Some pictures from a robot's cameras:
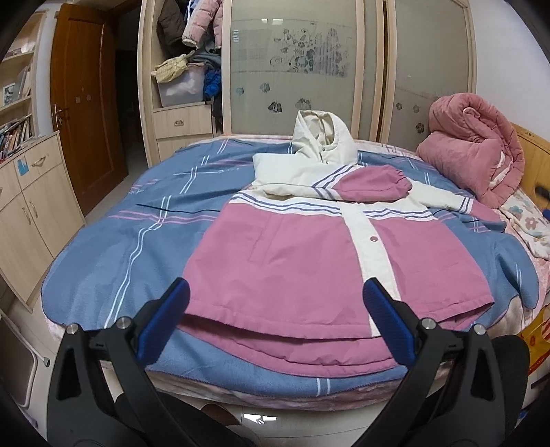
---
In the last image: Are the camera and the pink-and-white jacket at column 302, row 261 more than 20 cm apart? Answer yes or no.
yes
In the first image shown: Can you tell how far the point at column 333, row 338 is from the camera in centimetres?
Estimated at 22.8 cm.
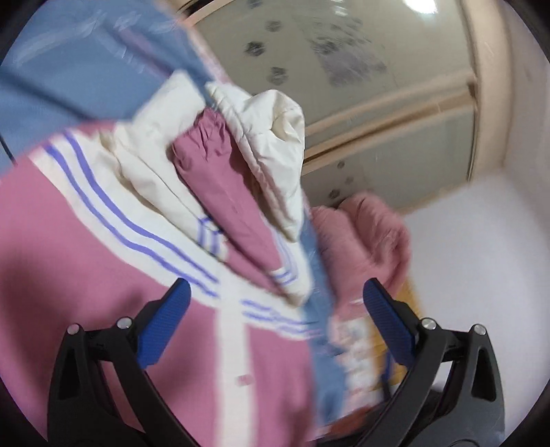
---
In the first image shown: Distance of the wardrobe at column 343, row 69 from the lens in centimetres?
I'd say 95.9 cm.
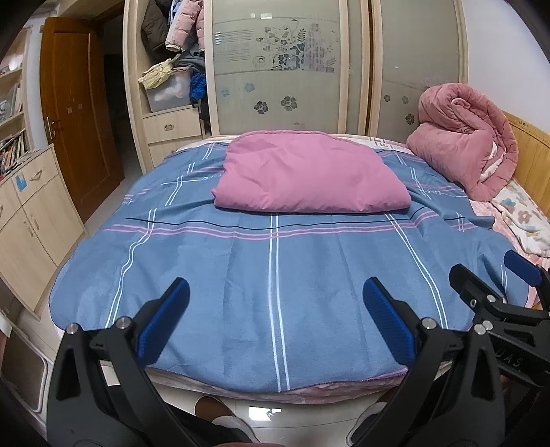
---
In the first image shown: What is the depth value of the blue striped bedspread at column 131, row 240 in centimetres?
It's 34.4 cm away.
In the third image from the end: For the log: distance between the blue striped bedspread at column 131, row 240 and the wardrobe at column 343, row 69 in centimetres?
Best guess: 129.9 cm.
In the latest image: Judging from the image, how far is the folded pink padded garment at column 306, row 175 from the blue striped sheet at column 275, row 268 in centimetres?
Just about 26.6 cm.
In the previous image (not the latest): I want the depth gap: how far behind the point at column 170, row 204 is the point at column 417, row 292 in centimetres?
It's 100.5 cm farther away.
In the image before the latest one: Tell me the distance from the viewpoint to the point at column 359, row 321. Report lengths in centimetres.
Approximately 101.6 cm.
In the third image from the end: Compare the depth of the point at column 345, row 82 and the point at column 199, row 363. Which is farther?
The point at column 345, row 82 is farther.
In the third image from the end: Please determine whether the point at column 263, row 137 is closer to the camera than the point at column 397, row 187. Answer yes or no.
no
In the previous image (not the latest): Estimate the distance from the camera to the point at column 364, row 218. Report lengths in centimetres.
Roughly 104.7 cm.
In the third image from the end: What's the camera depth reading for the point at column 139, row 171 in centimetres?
The depth is 205.1 cm.
